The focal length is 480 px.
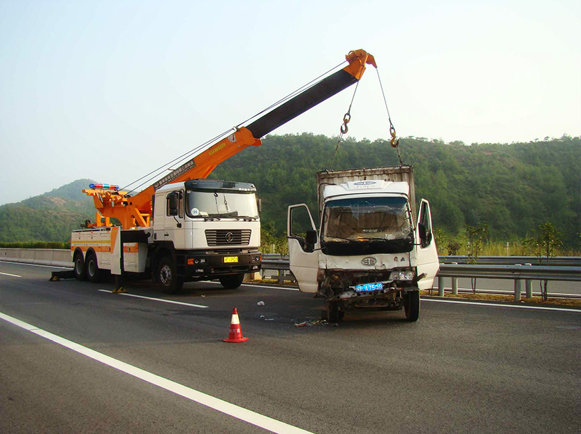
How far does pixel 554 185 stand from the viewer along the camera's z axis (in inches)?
2037

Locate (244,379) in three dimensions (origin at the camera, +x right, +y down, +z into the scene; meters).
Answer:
(-0.51, 1.82, 5.36)

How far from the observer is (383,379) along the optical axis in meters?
5.21

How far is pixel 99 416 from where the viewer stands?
4.35 metres

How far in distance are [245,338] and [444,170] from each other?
54236 millimetres

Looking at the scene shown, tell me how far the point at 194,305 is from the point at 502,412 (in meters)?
7.95

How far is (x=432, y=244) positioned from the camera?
8828 millimetres

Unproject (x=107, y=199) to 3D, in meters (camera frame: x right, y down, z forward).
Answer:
(-6.58, -0.64, 17.33)

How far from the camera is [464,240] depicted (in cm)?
2344

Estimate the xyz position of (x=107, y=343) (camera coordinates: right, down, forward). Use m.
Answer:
(-2.81, 1.94, 7.37)

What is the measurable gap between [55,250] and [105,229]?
16.4 metres

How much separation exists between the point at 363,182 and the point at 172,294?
271 inches

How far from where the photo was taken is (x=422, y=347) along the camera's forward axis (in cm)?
657

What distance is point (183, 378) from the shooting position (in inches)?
215

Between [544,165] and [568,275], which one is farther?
[544,165]

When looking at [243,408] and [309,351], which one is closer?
[243,408]

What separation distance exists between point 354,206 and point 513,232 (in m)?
44.1

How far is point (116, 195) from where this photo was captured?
17.3m

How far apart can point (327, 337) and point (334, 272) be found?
3.80ft

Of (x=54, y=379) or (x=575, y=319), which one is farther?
(x=575, y=319)

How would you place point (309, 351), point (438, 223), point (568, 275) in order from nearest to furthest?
1. point (309, 351)
2. point (568, 275)
3. point (438, 223)

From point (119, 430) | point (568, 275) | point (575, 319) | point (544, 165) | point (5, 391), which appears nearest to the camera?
point (119, 430)

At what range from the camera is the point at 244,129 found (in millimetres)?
14117
